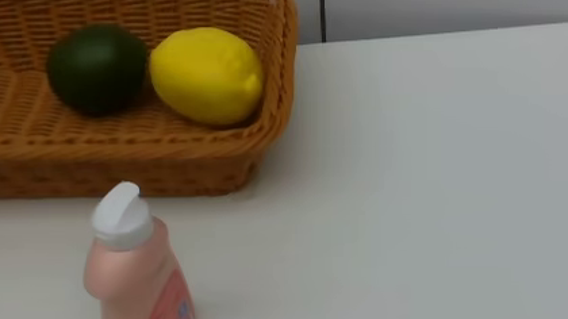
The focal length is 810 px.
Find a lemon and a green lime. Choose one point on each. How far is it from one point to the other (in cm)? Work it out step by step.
Lemon: at (206, 70), depth ≈ 56.0 cm
Green lime: at (98, 64), depth ≈ 59.0 cm
Gap in the image plane ≈ 8.3 cm
Depth gap = 59.0 - 56.0 = 3.0 cm
Straight-line distance = √(gap in the image plane² + depth gap²) = √(8.3² + 3.0²) = 8.8 cm
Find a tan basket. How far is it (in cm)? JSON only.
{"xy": [10, 145], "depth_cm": 50.0}
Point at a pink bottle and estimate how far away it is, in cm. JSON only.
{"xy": [133, 273], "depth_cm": 40.5}
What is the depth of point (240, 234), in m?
0.54
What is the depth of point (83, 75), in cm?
58.9
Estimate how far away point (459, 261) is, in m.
0.51
